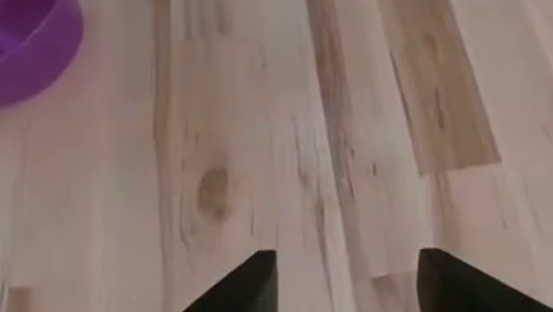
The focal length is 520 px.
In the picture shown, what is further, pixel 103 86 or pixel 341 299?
pixel 103 86

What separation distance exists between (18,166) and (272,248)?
0.533ft

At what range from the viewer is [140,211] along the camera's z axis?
0.29 m

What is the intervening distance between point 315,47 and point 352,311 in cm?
16.1

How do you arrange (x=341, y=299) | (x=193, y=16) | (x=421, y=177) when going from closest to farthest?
(x=341, y=299) < (x=421, y=177) < (x=193, y=16)

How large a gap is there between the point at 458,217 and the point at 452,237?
11 mm

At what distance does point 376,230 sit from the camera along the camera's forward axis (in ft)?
0.87

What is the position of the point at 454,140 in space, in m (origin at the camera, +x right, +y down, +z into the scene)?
(0.097, -0.008, 0.281)

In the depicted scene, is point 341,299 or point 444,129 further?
point 444,129

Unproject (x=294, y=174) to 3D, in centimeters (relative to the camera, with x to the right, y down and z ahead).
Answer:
(1.0, 1.0, 28.6)

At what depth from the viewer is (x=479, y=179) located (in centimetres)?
26.9

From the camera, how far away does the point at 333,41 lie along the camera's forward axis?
325mm

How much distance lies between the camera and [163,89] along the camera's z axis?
327 millimetres

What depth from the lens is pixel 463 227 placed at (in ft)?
0.85

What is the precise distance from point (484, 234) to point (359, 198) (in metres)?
0.07

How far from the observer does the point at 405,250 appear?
0.845 ft

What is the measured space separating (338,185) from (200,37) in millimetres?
137

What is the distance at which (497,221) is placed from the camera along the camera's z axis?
10.13 inches

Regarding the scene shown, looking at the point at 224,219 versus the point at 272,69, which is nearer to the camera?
the point at 224,219

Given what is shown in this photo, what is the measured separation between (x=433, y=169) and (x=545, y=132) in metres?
0.07

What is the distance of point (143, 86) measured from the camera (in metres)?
0.33

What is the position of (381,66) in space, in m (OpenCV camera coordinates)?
(0.063, -0.053, 0.311)

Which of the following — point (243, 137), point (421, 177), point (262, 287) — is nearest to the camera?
point (262, 287)
